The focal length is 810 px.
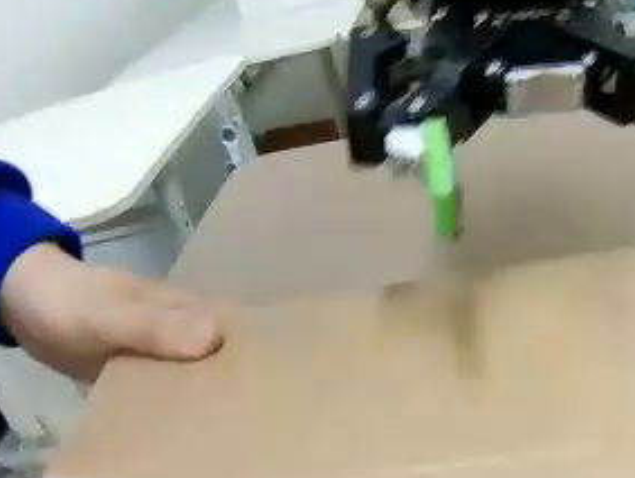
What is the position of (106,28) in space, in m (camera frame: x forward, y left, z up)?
(2.163, 0.579, 0.592)

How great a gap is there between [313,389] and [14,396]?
1784mm

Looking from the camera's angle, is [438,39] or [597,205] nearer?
[438,39]

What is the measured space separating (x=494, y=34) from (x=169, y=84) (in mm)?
1025

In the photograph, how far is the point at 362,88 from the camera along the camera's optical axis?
29.1 cm

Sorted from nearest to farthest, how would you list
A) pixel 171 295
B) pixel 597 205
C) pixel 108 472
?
pixel 108 472 → pixel 171 295 → pixel 597 205

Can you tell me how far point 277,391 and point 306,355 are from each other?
2.1 cm

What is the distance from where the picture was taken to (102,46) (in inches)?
83.91

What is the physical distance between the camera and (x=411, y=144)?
272 mm

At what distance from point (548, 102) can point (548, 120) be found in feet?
1.479

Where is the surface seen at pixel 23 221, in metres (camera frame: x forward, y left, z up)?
(0.397, 0.149, 0.012)

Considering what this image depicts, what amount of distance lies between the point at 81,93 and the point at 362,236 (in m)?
1.570

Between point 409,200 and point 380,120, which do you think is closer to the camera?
point 380,120

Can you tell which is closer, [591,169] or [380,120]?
[380,120]

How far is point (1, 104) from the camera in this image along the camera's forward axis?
1696 mm

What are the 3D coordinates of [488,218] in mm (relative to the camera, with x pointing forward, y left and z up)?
(591, -125, 16)

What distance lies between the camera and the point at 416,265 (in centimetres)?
55.6

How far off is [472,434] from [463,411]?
0.038ft

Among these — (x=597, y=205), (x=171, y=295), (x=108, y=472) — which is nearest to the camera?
(x=108, y=472)

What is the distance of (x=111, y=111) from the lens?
4.036 feet

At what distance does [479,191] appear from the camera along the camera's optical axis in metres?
0.635

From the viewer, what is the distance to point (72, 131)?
119.2cm

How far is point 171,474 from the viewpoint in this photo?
0.880ft
